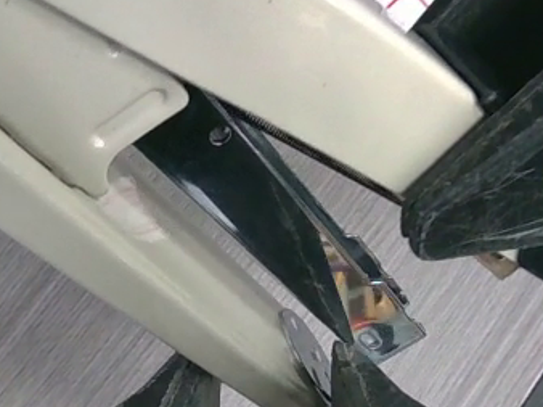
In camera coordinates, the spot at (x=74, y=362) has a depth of 26.3 cm.
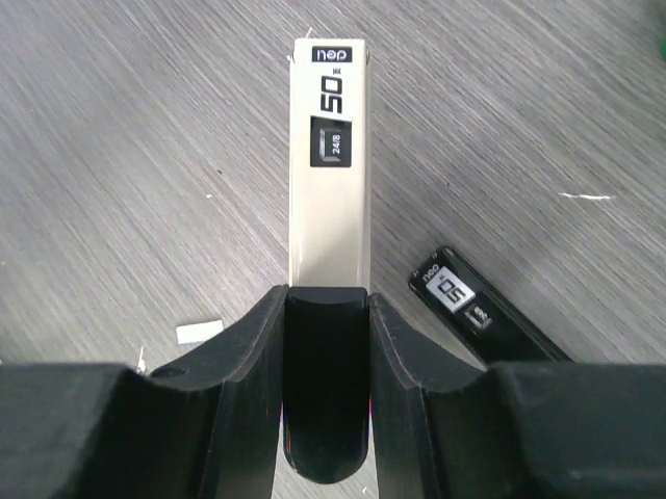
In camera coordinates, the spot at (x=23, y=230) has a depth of 31.1 cm.
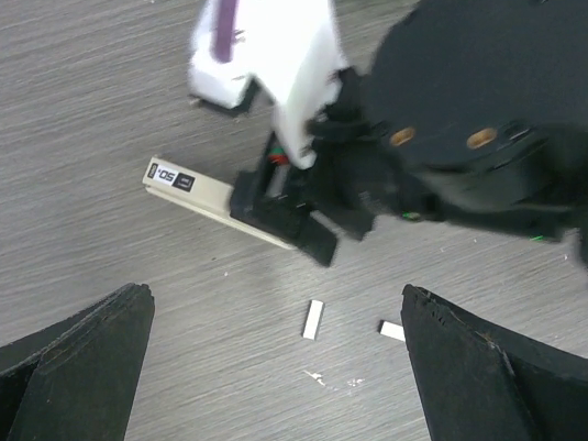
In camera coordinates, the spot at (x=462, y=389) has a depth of 10.0 cm.
